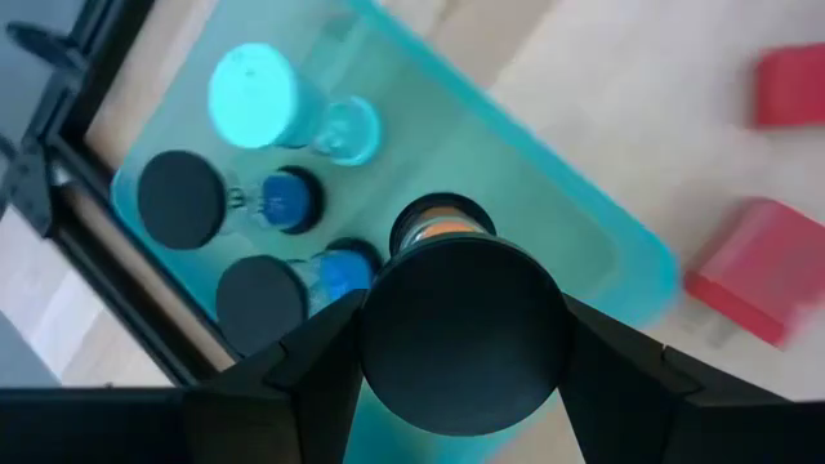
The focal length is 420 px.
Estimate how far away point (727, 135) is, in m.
0.211
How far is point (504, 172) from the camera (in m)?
0.245
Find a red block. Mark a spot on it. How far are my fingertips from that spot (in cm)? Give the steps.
Where the fingertips would meet: pixel (455, 309), depth ≈ 11.0 cm
Red block: pixel (757, 275), depth ≈ 19.0 cm
Forward = object depth − fingertip depth = 19.0 − 11.0 = 8.0 cm
Right of the fingertips ≈ 14.7 cm
Down from the fingertips ≈ -0.1 cm
Total distance = √(forward² + right² + down²) = √(8.0² + 14.7² + (-0.1)²) = 16.7 cm
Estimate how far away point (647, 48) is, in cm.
21.8
